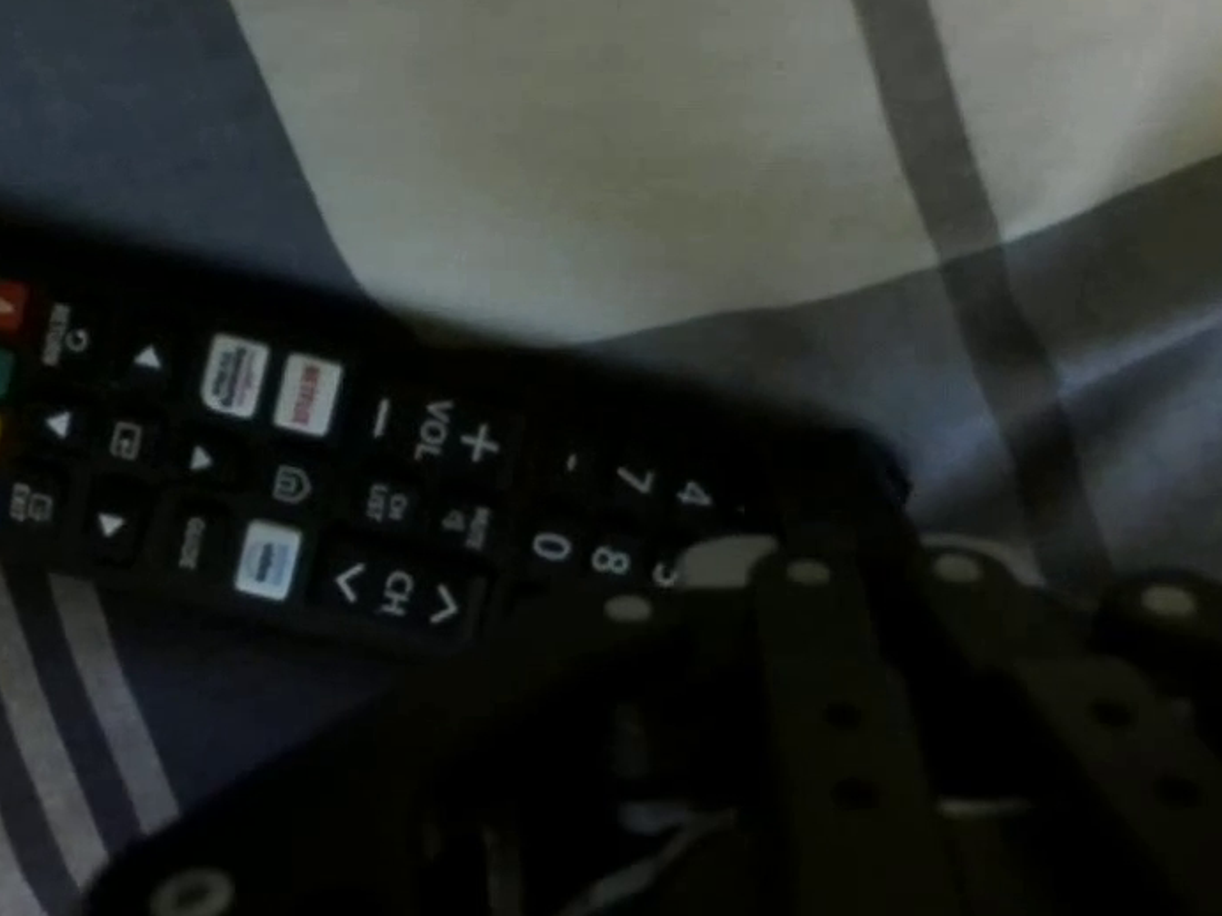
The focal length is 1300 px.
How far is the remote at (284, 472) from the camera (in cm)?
17.8
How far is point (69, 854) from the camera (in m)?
0.182
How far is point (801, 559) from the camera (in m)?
0.129
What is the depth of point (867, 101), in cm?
16.6
